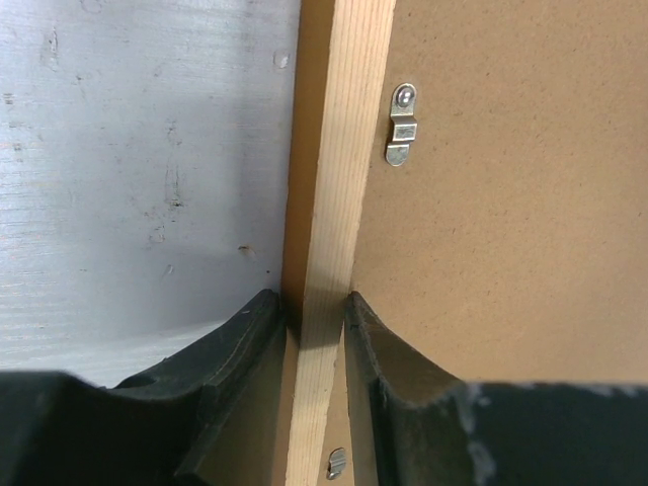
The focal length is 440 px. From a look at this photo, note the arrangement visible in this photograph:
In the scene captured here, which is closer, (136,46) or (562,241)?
(136,46)

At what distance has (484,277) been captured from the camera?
0.18 metres

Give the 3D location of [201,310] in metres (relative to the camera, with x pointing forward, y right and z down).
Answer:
(0.141, -0.039, 0.022)

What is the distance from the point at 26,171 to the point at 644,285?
0.969 feet

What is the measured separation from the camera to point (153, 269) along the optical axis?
5.01 inches

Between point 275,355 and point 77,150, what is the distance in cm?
7.5

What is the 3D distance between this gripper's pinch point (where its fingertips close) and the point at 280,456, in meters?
0.07

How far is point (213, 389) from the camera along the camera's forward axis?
0.07 m

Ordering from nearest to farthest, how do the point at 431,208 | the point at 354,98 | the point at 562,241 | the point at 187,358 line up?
the point at 187,358 < the point at 354,98 < the point at 431,208 < the point at 562,241

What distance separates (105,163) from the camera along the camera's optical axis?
0.11m

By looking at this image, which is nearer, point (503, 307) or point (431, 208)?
point (431, 208)

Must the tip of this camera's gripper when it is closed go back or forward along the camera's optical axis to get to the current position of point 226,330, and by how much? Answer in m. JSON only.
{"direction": "back", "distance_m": 0.046}

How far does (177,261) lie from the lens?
0.13 metres

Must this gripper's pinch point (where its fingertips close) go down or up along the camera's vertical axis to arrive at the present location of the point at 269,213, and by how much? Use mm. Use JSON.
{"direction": "up", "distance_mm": 28}

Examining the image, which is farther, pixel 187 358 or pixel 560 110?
pixel 560 110

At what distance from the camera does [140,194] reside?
115mm

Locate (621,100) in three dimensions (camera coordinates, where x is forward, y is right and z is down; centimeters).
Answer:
(16.4, 11.2, -5.4)

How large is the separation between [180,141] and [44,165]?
3.2 cm

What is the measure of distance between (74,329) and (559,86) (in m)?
0.17

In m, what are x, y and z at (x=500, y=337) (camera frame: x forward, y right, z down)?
(0.212, 0.086, 0.046)

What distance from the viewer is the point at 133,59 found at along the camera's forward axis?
0.10 m

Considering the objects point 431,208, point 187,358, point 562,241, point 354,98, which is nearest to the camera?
point 187,358

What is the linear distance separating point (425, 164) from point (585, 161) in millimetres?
79

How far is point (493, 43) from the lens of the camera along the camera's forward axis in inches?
5.09

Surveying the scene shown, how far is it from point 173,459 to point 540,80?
0.15 m

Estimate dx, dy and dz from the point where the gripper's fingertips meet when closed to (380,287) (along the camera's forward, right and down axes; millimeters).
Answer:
(11, 25, -3)

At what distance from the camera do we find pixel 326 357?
0.15m
